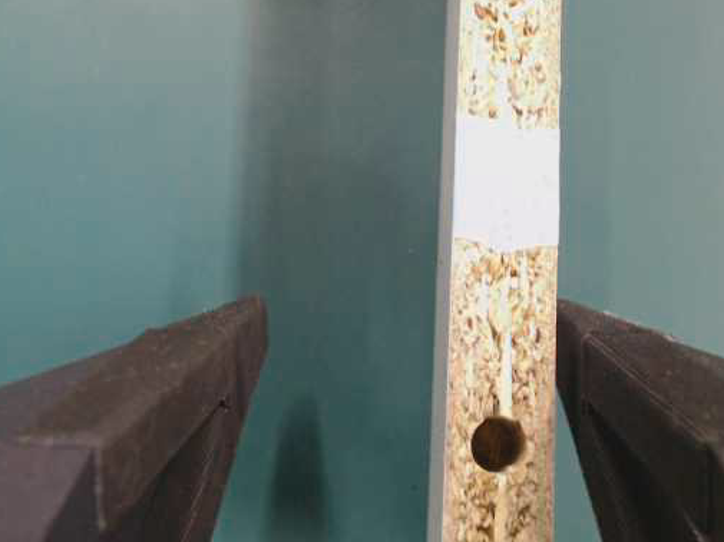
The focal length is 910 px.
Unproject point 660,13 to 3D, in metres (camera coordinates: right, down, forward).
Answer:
(0.064, -0.056, 0.196)

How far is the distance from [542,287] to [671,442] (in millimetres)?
42

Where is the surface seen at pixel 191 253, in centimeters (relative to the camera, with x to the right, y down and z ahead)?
(-3.5, -0.4, 18.9)

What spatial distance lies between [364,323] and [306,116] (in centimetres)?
4.6

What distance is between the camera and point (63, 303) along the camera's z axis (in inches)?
7.36

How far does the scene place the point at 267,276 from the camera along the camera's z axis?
0.187 m

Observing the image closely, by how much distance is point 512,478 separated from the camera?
0.423 feet

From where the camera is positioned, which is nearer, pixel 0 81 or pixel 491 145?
pixel 491 145

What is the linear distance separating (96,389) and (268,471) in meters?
0.083

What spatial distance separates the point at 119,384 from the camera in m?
0.104

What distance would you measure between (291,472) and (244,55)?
88 mm

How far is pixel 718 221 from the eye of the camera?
188 millimetres

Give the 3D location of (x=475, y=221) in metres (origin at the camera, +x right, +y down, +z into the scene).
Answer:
(0.017, -0.007, 0.136)

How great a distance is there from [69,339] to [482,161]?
0.315 ft

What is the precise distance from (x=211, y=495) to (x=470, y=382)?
0.140 ft

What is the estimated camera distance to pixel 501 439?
0.445ft

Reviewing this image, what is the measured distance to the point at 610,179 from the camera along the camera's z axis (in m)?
0.190

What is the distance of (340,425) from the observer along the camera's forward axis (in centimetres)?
18.2

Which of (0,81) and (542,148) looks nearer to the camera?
(542,148)

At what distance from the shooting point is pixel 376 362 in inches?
7.25

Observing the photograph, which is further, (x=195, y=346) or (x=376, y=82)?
(x=376, y=82)
